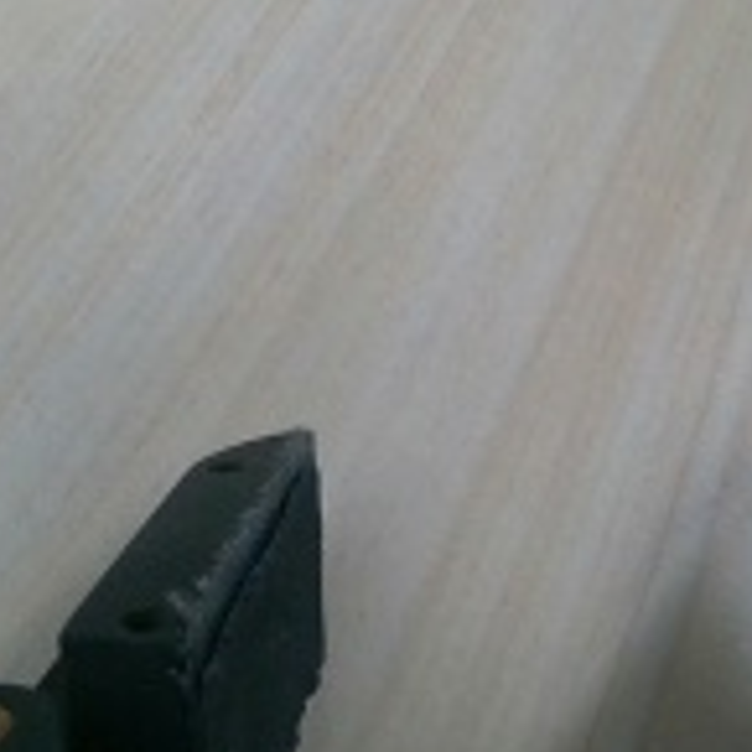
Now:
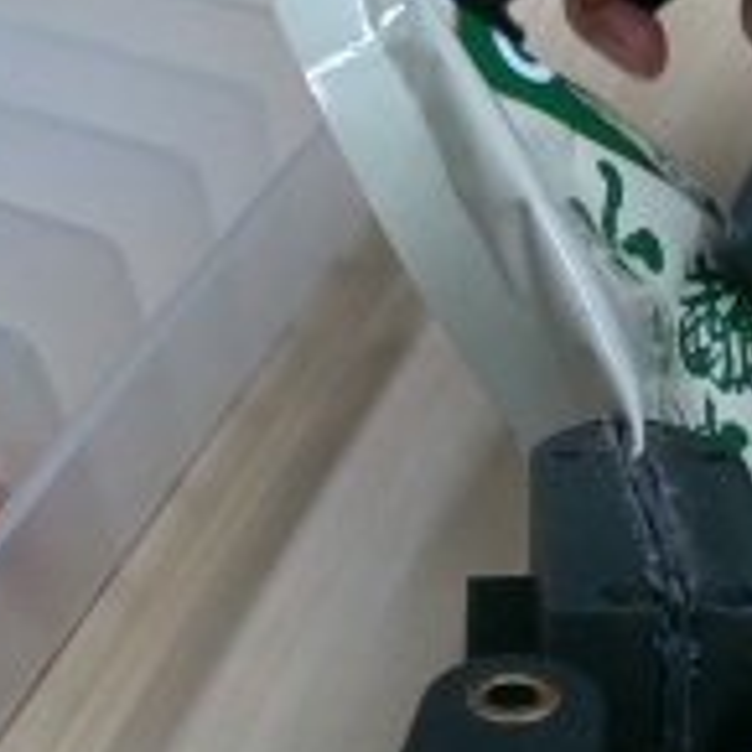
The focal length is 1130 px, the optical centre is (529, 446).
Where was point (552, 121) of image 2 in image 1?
out of view
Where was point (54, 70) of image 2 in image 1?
out of view
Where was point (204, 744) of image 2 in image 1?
out of view
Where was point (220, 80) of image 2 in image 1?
out of view
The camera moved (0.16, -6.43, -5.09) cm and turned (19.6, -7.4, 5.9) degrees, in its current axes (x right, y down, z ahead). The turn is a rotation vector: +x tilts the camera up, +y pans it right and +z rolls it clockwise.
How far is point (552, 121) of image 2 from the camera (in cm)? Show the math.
Same point in image 1: out of view, so can't triangulate
Depth ~ 14.0 cm
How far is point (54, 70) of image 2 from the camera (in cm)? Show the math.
Same point in image 1: out of view, so can't triangulate
Depth ~ 30.4 cm
